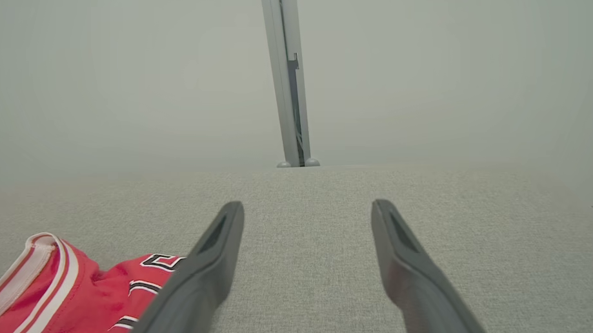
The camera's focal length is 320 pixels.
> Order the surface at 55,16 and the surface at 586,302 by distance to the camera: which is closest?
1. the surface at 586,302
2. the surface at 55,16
1
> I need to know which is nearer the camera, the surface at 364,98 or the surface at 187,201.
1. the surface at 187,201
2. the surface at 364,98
1
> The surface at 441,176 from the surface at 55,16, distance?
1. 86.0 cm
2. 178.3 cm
1
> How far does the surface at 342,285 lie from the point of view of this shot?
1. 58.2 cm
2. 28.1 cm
2
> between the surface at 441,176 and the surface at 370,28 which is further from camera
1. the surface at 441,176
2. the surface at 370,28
2
